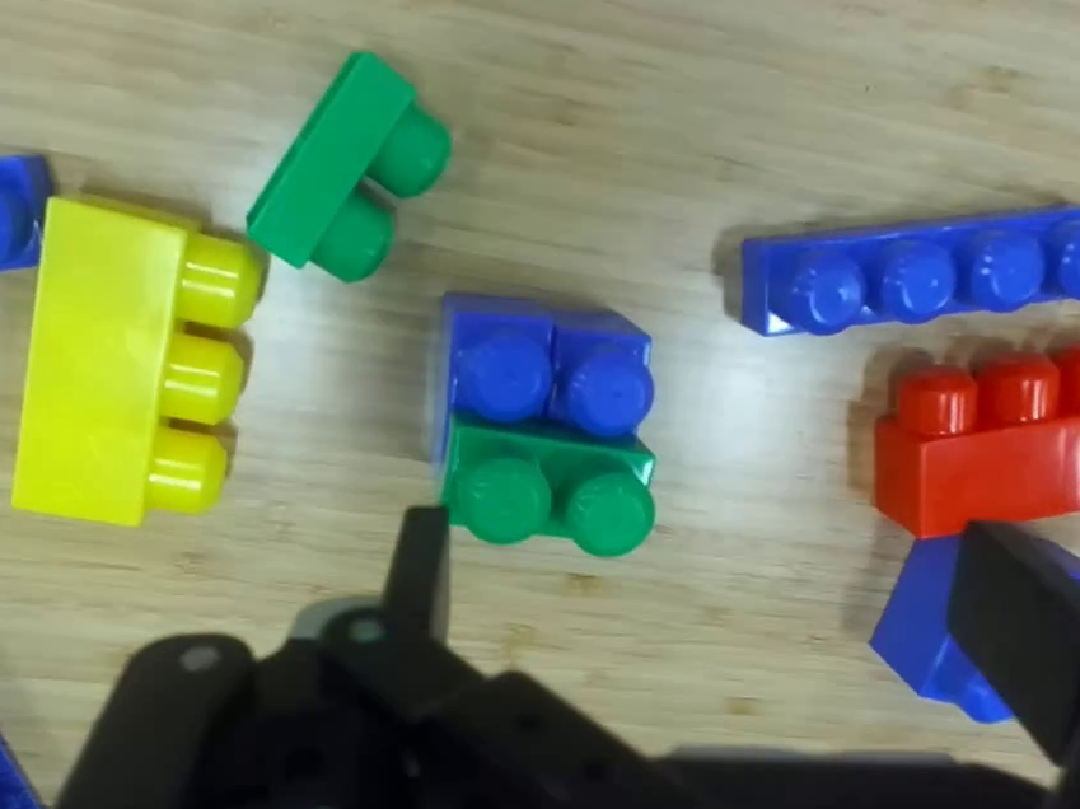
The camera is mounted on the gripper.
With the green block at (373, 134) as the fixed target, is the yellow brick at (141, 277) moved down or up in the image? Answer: Up
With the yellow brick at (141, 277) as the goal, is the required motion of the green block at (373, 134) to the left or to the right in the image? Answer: Left
